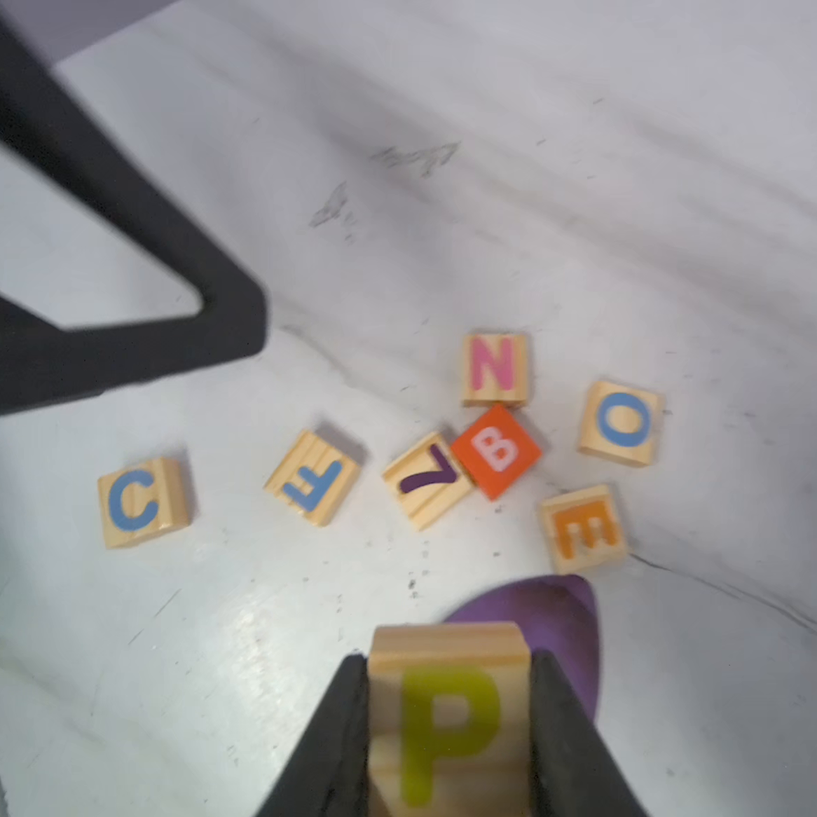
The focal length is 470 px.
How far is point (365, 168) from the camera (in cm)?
25.9
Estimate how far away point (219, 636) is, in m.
0.204
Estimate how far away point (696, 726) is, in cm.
19.0
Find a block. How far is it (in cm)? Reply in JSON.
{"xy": [141, 495], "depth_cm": 20.5}
